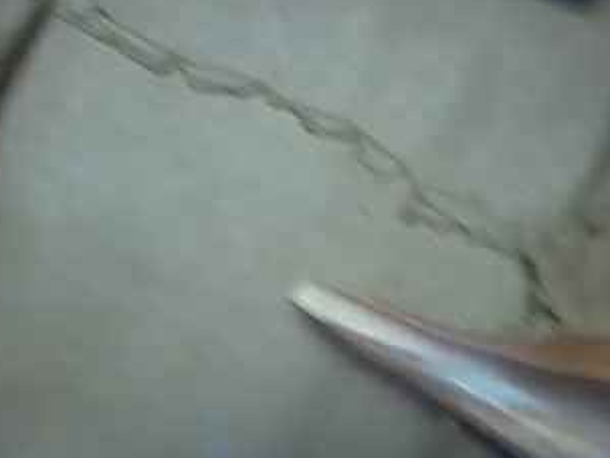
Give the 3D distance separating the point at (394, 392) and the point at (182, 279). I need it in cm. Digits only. 4
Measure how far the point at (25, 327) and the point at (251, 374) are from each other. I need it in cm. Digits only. 4
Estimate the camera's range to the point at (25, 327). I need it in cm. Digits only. 12
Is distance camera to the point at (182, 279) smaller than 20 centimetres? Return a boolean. true
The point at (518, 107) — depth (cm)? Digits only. 12
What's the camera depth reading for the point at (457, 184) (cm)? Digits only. 12
